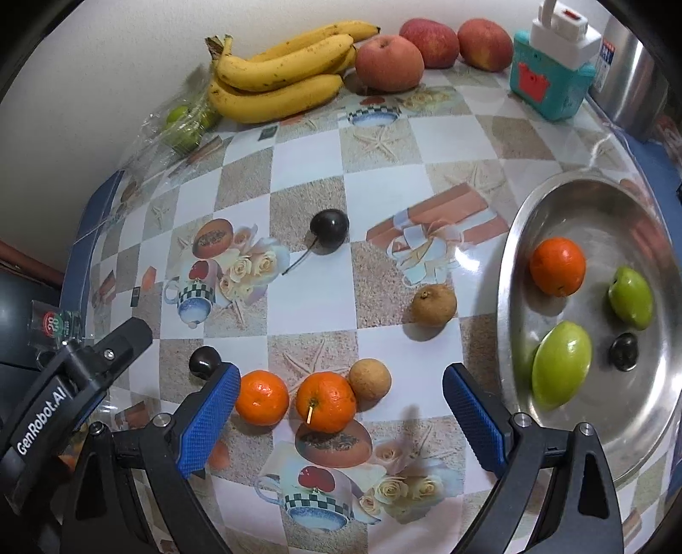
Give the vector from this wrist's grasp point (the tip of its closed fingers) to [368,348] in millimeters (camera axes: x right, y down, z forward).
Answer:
(17, -1, 36)

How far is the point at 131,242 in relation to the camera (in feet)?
0.88

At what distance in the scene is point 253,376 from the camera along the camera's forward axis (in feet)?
0.50

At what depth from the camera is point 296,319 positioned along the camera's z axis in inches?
7.20

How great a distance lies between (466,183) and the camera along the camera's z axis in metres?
0.17

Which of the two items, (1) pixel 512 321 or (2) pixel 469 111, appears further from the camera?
(2) pixel 469 111

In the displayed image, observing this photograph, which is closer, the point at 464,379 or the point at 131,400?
the point at 464,379

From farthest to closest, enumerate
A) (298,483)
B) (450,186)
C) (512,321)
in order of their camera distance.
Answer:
(450,186)
(298,483)
(512,321)

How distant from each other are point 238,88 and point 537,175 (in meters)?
0.32

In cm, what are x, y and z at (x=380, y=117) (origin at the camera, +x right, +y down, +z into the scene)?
(3.9, -16.8, 20.7)

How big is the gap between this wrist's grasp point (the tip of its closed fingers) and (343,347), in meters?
0.04

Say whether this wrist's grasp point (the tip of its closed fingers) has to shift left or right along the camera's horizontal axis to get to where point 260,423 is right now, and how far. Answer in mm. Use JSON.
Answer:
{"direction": "left", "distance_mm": 51}

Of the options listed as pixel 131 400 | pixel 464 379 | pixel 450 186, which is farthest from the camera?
pixel 131 400

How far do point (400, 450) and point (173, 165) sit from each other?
0.42 meters

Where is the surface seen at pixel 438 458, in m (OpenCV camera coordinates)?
(0.063, 0.106, 0.134)

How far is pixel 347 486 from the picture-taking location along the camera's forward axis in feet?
0.47

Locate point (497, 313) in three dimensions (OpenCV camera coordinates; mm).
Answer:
(83, 10, 120)

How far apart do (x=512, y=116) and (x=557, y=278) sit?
18.4 centimetres

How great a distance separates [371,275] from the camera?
176mm

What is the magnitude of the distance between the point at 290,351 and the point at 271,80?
26.9 cm

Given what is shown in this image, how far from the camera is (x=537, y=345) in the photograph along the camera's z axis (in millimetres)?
134

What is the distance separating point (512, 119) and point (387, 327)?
0.789 ft

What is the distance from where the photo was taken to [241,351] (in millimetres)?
188

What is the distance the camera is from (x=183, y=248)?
23.4 centimetres

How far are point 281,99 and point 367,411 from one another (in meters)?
0.30

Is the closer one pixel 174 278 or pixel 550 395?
pixel 550 395

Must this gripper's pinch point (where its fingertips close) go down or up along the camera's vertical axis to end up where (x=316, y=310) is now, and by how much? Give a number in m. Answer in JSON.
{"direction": "up", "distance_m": 0.025}
